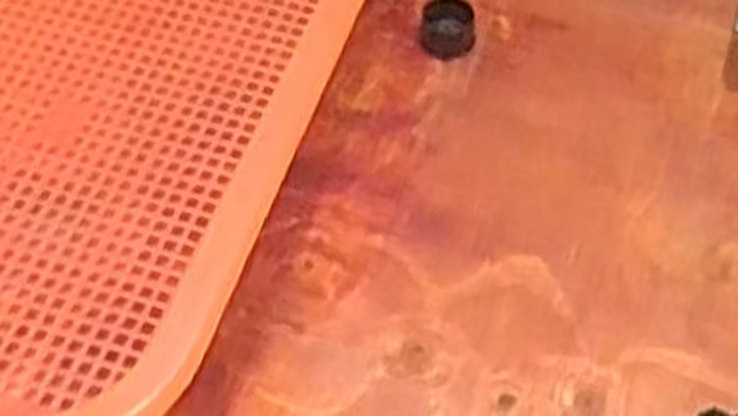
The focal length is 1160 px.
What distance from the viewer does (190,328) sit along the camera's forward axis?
361 millimetres

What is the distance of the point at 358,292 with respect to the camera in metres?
0.464

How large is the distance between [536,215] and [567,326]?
0.172ft

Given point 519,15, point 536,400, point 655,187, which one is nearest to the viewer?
point 536,400

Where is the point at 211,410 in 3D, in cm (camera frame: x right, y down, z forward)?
(-5.7, 7.4, 43.9)

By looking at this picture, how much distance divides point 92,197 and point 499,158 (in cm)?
17.2

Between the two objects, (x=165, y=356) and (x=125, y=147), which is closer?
(x=165, y=356)

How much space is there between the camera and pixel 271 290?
1.524 feet

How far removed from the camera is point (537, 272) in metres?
0.465

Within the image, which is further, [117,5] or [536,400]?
[117,5]

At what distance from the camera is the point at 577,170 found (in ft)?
1.609

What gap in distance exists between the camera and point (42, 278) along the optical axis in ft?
1.555

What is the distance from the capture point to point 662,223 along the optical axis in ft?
1.558

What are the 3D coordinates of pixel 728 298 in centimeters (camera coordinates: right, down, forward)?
(14.4, 3.6, 45.5)

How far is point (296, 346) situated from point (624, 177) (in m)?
0.155

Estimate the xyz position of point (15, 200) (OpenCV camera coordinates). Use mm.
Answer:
(-144, -4, 491)

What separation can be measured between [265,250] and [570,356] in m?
0.129

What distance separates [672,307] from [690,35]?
14.7cm

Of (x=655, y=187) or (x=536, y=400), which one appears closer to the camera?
(x=536, y=400)

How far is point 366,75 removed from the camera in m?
0.526

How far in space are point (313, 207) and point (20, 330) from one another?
4.82 inches

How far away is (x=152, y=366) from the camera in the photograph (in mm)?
354

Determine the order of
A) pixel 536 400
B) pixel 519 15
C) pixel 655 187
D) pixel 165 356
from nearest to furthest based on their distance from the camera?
1. pixel 165 356
2. pixel 536 400
3. pixel 655 187
4. pixel 519 15
